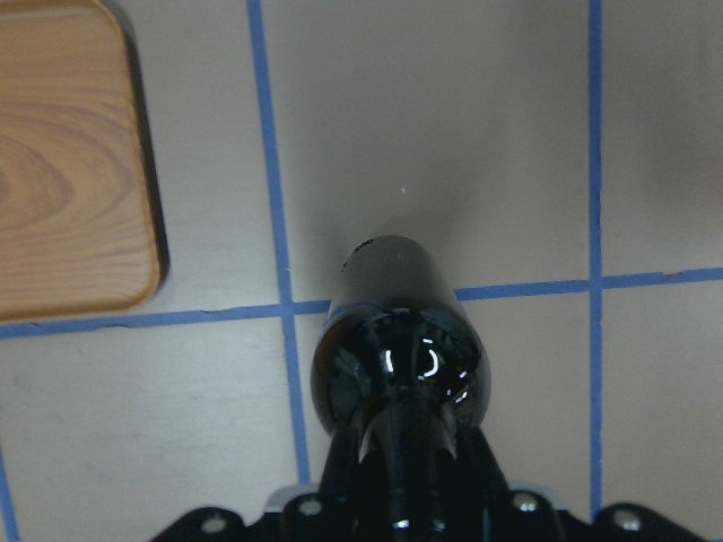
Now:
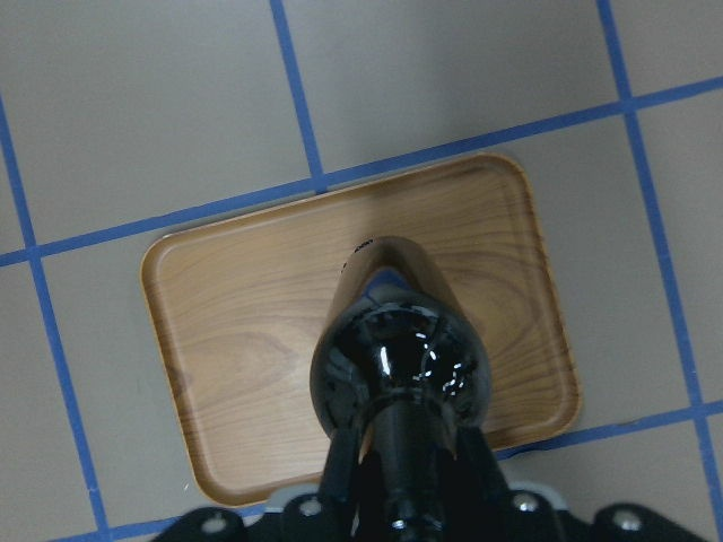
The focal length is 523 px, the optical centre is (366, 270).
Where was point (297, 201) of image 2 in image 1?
out of view
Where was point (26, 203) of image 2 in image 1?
out of view
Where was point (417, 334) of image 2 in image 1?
moved
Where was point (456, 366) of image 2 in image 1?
moved
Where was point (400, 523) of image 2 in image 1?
moved
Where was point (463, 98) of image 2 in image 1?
out of view
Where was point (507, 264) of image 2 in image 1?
[103, 126]
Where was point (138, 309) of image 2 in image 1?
out of view
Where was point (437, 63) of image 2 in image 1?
out of view
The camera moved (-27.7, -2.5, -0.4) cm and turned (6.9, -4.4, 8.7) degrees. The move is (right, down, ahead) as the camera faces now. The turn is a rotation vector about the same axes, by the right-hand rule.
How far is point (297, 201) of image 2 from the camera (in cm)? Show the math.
Match in image 1: out of view, so can't triangulate
Estimated depth ≈ 40.6 cm
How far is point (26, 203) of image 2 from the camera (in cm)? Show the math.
Match in image 1: out of view, so can't triangulate
Estimated depth ≈ 42.0 cm
